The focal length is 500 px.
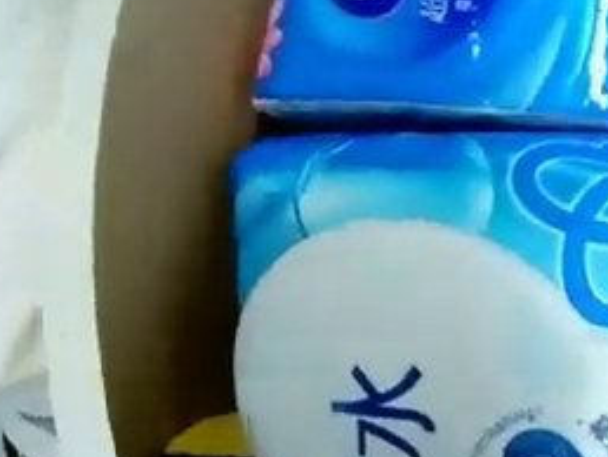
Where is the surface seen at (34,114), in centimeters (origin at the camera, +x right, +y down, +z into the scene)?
(-13.5, -5.0, 21.1)

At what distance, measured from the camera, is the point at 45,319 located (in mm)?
210

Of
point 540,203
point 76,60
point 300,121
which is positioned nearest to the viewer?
point 540,203

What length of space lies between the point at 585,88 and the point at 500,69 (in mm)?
16

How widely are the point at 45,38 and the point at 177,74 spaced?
0.569 feet

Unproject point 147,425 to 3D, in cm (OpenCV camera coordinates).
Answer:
(-3.2, 3.7, 8.7)

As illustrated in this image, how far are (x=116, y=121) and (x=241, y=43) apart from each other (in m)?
0.040

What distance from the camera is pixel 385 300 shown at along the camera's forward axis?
0.072 metres

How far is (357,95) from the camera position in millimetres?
92

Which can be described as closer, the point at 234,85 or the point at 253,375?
the point at 253,375

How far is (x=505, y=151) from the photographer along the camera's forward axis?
0.076 m

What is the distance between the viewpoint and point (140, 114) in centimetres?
8.3

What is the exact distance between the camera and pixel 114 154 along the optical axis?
79mm

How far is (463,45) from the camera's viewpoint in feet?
0.269

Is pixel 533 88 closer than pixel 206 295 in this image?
Yes

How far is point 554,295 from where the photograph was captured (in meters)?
0.066

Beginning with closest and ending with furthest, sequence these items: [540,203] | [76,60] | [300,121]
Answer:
1. [540,203]
2. [300,121]
3. [76,60]

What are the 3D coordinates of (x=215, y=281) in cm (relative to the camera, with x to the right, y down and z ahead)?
(-2.0, 1.1, 10.8)

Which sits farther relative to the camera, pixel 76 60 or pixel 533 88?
pixel 76 60

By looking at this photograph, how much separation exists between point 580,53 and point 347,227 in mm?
53

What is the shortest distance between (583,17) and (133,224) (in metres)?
0.089

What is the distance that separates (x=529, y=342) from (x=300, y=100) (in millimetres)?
63

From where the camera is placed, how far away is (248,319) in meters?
0.081
